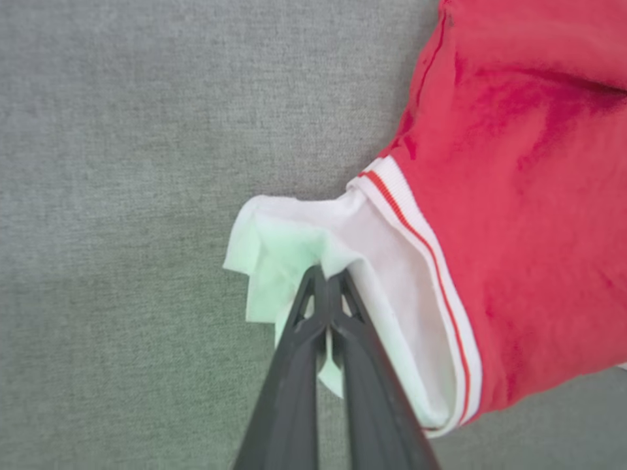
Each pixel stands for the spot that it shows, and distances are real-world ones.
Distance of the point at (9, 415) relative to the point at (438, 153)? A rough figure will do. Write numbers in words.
twenty-one centimetres
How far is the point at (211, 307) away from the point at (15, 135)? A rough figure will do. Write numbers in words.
ten centimetres
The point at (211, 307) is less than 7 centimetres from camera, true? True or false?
false
